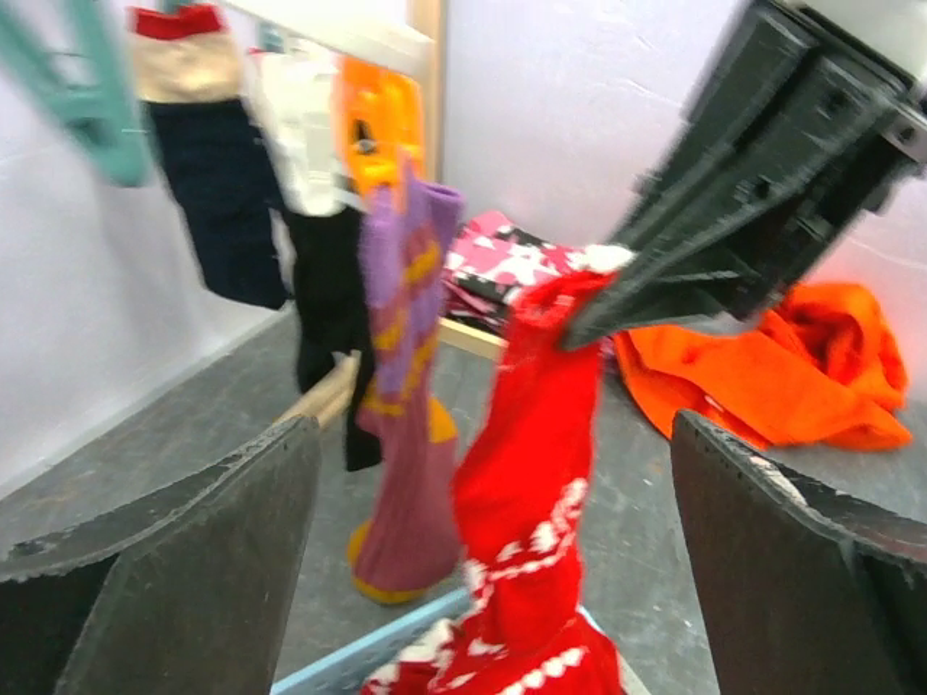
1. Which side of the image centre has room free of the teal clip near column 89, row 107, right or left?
right
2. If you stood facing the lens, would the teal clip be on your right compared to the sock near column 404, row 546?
yes
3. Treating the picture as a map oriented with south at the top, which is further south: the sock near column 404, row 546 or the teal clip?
the teal clip
